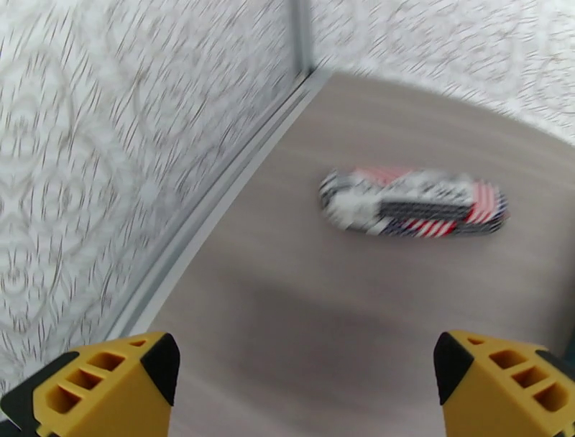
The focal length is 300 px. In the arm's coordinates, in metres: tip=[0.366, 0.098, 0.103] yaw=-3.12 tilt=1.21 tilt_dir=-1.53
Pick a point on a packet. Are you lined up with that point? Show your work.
Packet: at (414, 204)
Spot straight below the gripper: (306, 393)
Error right in the image ≈ 0.079 m
Error up in the image ≈ 0.114 m
Image right, in the arm's axes = (cos(yaw), sin(yaw)) = (cos(-3.12), sin(-3.12)) = (-1.000, -0.022)
Image up, in the arm's axes = (-sin(yaw), cos(yaw)) = (0.022, -1.000)
Move = error right × image right + error up × image up = 0.079 × (-1.000, -0.022) + 0.114 × (0.022, -1.000) = (-0.076, -0.116) m
Target = tip + move = (0.366, 0.098) + (-0.076, -0.116) = (0.290, -0.018) m
Distance to move = √((-0.076)² + (-0.116)²) = 0.139 m
Lined up (within 0.02 m)? 0.139 ≥ 0.02, so no
